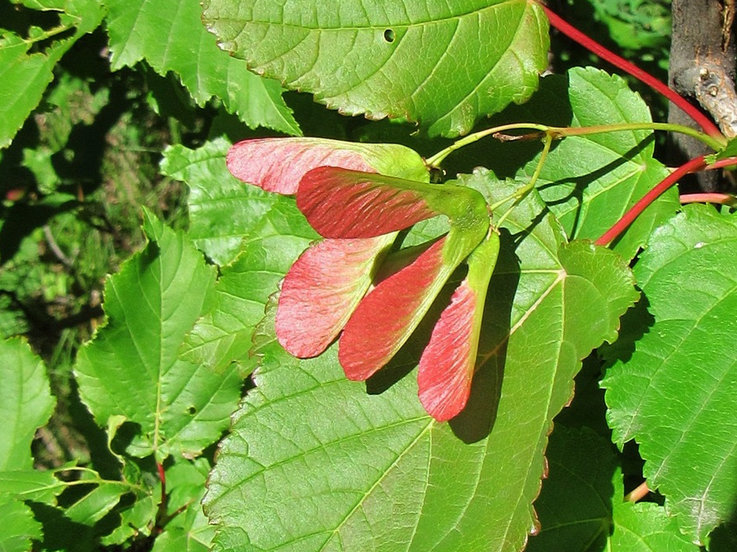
Tell me: the spot at x=171, y=382 or the pink winged seed at x=287, y=161, which is nearer the camera?
[A] the pink winged seed at x=287, y=161 [B] the spot at x=171, y=382
[A]
please estimate depth for the green stem at x=579, y=131
[A] 170 millimeters [B] 1282 millimeters [C] 653 millimeters [D] 333 millimeters
[A]
Give me the range from the camera to the spot at x=371, y=63.
[A] 365 millimeters [B] 167 millimeters
[B]
How far away from the viewer does the spot at x=701, y=353 sit?
[A] 166 millimeters [B] 235 millimeters
[A]
Let me know the depth of the spot at x=674, y=350.
[A] 168 millimeters [B] 308 millimeters
[A]
